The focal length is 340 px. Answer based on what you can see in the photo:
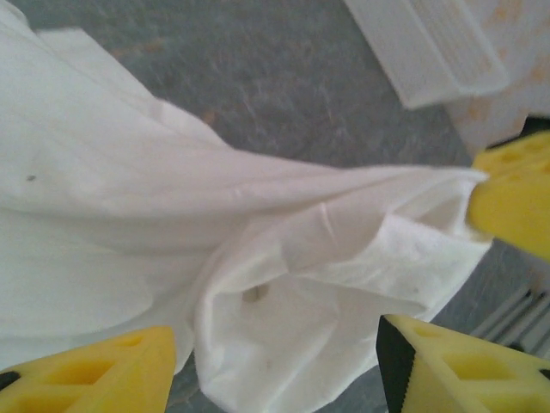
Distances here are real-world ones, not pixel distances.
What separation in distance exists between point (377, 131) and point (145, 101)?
363mm

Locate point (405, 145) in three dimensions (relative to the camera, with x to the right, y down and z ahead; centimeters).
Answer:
(22.6, -10.3, 56.5)

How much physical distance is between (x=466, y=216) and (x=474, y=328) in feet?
1.50

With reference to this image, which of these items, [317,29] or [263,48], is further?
[317,29]

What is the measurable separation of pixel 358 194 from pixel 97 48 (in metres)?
0.31

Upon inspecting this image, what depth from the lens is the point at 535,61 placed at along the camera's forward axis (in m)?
0.62

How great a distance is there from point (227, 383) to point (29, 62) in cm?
24.1

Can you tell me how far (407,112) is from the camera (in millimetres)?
609

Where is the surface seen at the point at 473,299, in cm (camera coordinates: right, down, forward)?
(30.7, 14.0, 50.9)

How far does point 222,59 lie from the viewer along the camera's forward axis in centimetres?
41.5

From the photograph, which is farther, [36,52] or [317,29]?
[317,29]

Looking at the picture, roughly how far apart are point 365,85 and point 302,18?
0.15m

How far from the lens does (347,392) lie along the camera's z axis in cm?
33.8

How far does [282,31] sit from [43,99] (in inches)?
14.88

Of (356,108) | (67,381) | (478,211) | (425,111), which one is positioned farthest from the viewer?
(425,111)

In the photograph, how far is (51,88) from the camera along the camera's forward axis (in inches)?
8.81

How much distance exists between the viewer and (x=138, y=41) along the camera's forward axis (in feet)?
1.18

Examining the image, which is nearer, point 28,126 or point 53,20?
point 28,126

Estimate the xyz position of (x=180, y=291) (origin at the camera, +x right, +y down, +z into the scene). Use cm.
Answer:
(-6.6, 6.2, 24.8)

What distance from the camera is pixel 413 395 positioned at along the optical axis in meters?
0.07

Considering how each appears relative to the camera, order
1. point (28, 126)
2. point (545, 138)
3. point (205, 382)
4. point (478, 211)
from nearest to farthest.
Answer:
point (478, 211) < point (545, 138) < point (205, 382) < point (28, 126)

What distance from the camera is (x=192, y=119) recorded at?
1.062 ft

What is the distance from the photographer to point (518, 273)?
616 millimetres
